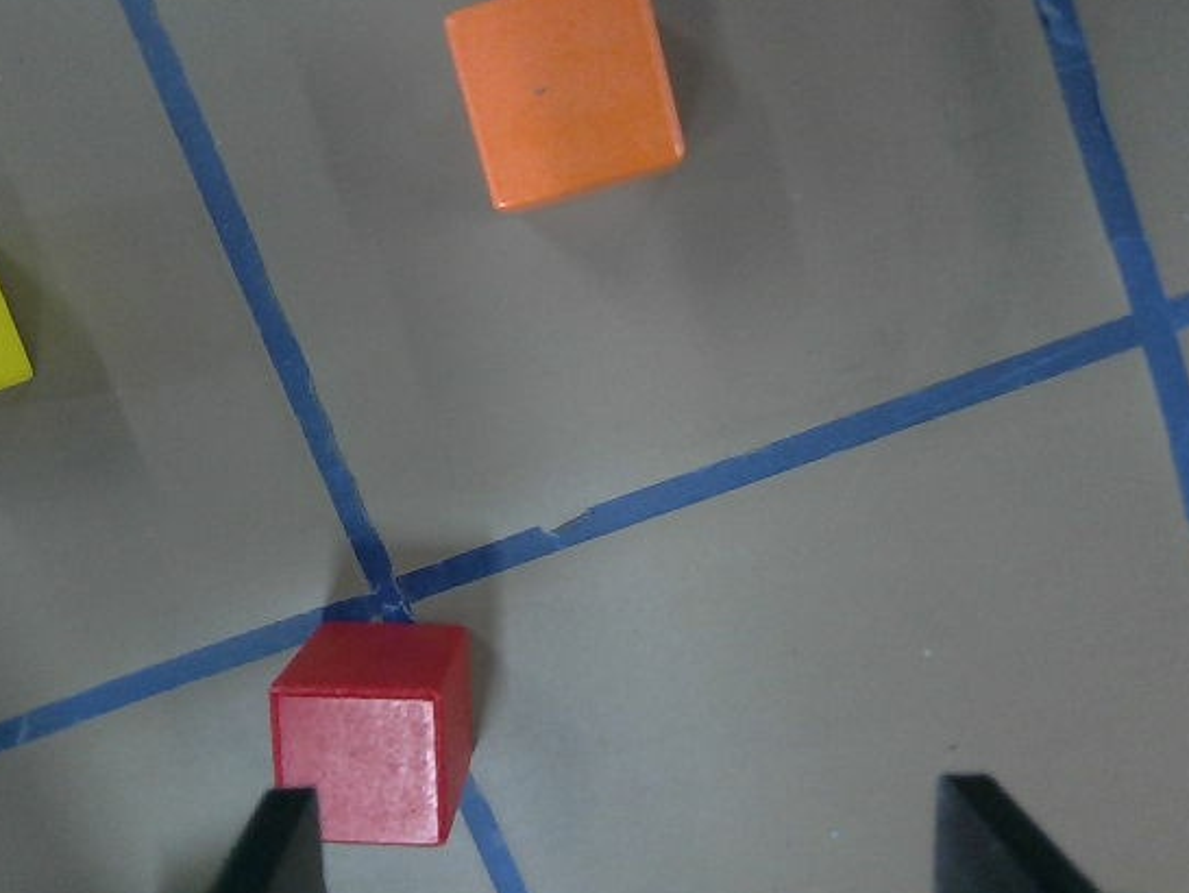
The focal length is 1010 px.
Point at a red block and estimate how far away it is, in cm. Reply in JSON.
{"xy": [371, 700], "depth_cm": 28.2}
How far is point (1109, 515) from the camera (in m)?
0.306
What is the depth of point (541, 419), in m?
0.313
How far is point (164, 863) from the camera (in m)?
0.353
